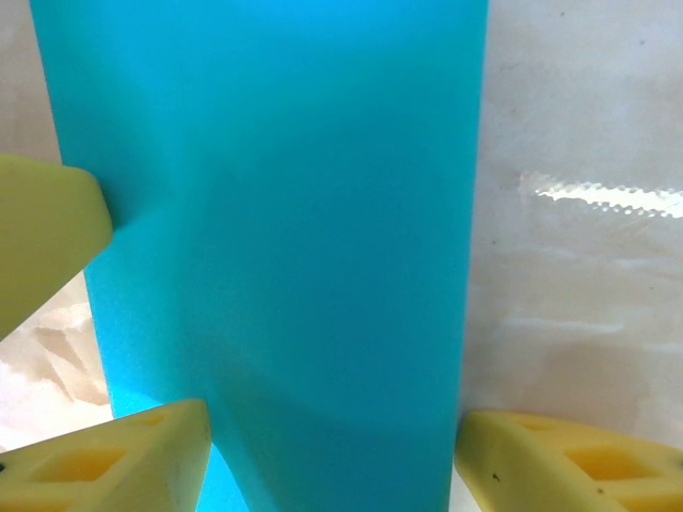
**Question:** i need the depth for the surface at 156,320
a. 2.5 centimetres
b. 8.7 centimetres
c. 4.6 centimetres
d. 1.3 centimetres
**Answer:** b. 8.7 centimetres

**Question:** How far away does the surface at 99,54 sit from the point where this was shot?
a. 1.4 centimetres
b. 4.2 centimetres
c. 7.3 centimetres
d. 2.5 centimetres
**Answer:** c. 7.3 centimetres

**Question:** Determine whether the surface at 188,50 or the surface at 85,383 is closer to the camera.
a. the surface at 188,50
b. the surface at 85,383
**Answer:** a. the surface at 188,50

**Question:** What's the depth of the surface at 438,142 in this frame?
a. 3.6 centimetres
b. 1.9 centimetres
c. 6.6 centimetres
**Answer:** c. 6.6 centimetres

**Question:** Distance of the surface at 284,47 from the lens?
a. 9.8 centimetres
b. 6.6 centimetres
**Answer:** b. 6.6 centimetres

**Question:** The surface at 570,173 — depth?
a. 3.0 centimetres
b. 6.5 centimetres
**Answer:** b. 6.5 centimetres

